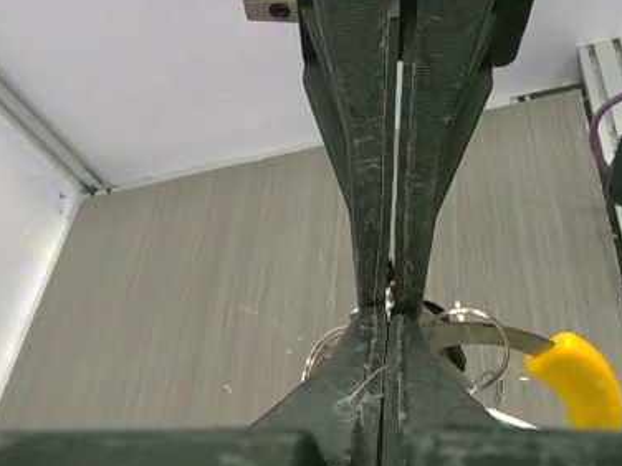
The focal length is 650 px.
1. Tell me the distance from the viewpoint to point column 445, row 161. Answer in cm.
13.7 centimetres
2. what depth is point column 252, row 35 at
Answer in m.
0.793 metres
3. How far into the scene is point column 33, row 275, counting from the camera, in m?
0.901 metres
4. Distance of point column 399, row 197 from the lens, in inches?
5.4 inches
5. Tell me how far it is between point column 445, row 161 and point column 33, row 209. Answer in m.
0.890 metres
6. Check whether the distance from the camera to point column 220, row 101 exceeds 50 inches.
no
